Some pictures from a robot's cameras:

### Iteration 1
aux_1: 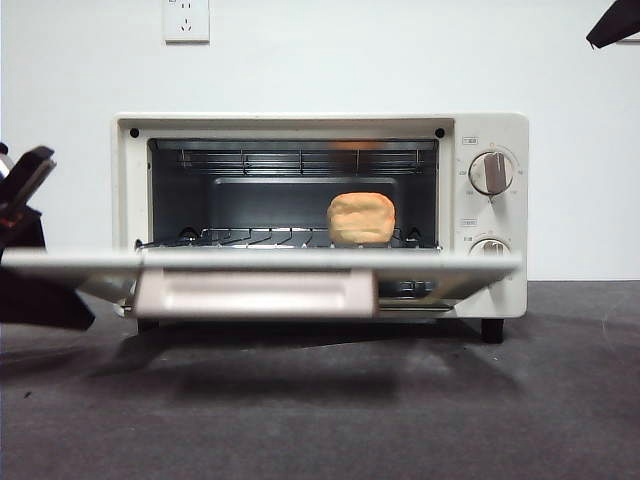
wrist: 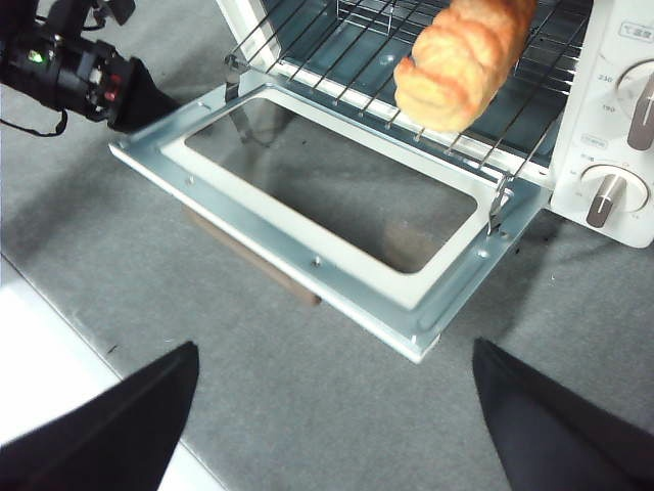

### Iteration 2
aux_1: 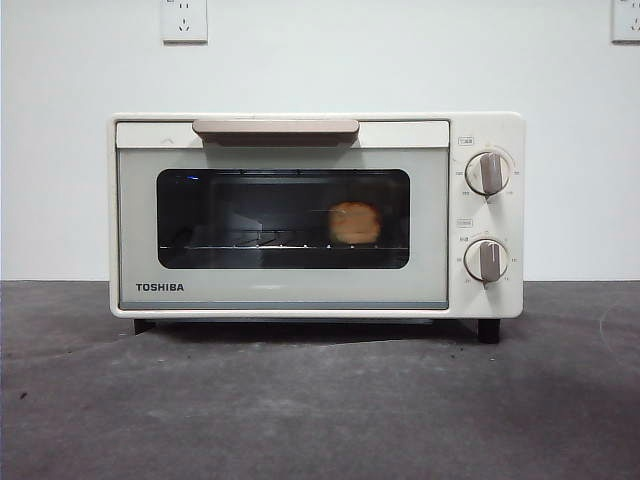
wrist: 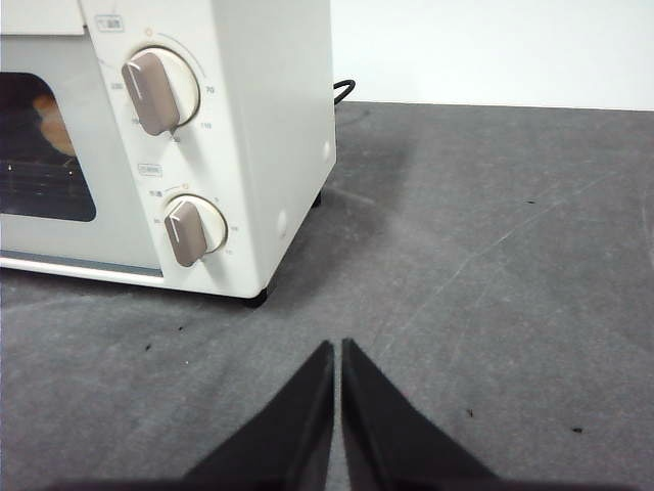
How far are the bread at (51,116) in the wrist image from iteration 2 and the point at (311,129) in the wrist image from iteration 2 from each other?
16.5 cm
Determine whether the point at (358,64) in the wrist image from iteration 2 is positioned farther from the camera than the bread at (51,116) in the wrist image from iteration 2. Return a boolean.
true
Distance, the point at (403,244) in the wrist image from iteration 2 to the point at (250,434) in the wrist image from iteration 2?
31.3 cm
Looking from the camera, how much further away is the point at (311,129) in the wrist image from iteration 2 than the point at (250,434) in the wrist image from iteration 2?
26.5 cm
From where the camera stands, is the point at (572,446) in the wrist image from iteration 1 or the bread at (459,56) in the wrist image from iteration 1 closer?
the point at (572,446) in the wrist image from iteration 1
